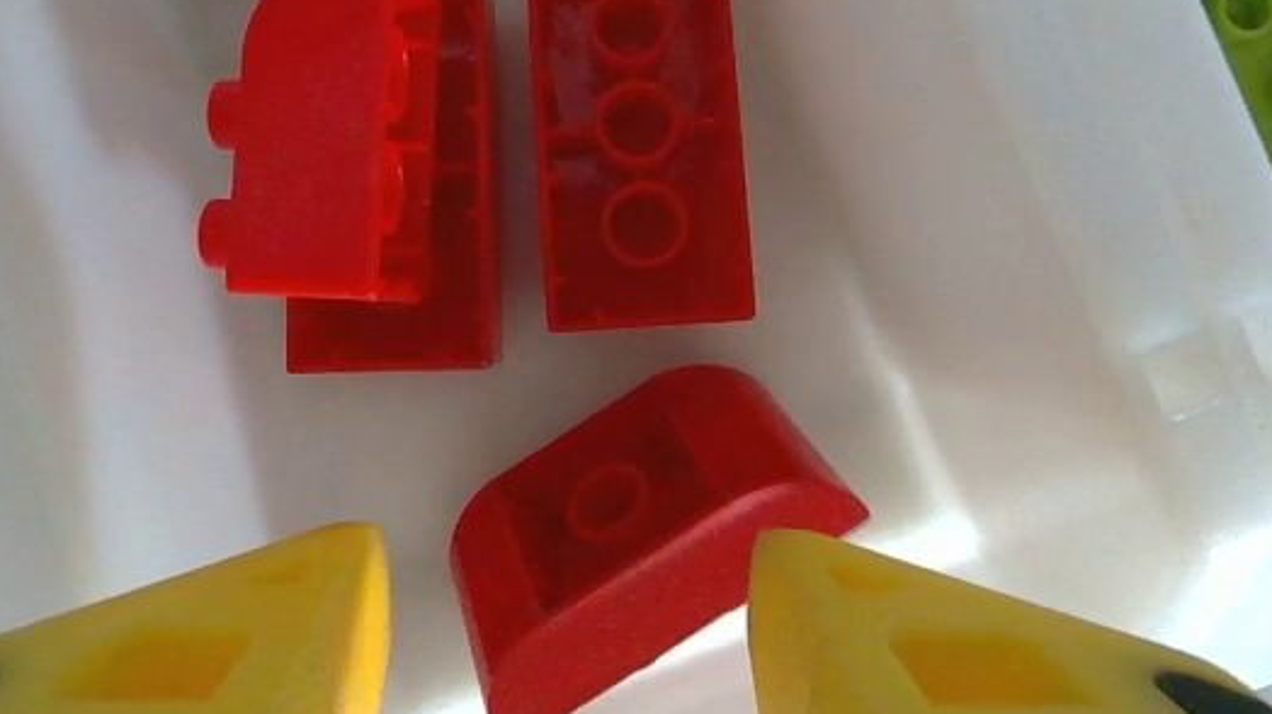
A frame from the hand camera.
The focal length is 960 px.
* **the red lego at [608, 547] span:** 58 millimeters.
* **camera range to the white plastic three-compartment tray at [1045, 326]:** 100 millimeters.
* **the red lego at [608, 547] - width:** 35 millimeters.
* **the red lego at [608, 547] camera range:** 137 millimeters.
